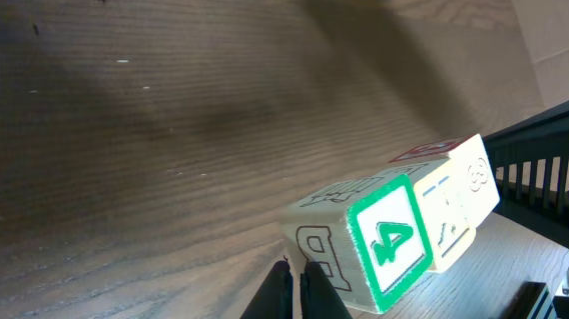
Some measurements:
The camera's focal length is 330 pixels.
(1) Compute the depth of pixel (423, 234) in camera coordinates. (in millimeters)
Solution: Close to 95mm.
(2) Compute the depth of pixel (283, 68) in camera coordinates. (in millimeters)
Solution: Close to 249mm.
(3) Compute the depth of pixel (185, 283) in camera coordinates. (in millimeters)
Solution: Close to 175mm.
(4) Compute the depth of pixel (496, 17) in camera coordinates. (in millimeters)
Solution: Close to 602mm.
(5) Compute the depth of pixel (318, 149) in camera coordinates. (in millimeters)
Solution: Close to 254mm.
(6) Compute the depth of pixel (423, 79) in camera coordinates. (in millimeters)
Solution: Close to 379mm.
